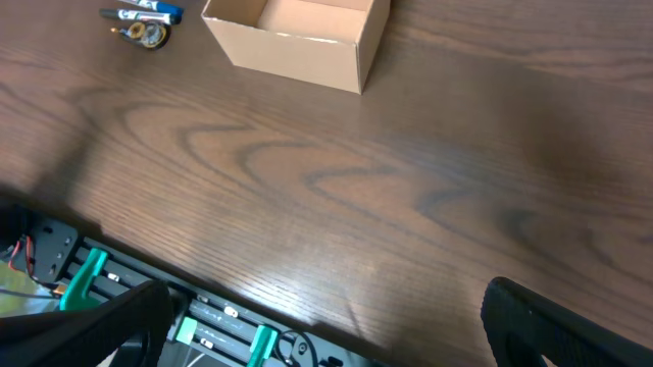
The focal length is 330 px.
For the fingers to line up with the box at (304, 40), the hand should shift 2 centimetres left.
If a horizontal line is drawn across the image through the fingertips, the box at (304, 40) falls above it.
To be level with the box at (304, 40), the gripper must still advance 32 centimetres.
